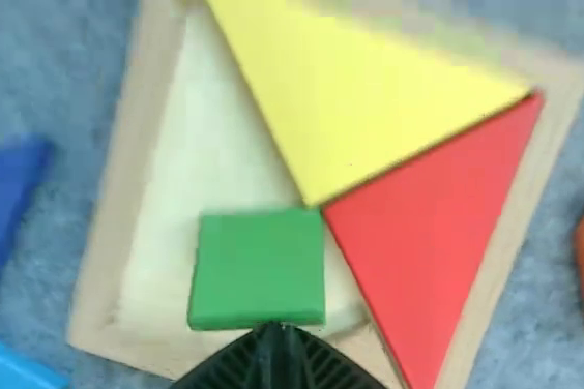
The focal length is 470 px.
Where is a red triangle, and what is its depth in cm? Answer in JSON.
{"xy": [426, 258], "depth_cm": 13.7}
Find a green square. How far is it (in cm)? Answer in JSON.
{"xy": [260, 269], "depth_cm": 12.7}
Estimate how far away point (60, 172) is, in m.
0.144
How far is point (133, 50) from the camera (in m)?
0.137
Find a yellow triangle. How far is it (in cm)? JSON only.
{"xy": [355, 102], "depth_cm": 13.1}
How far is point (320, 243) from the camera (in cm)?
13.0
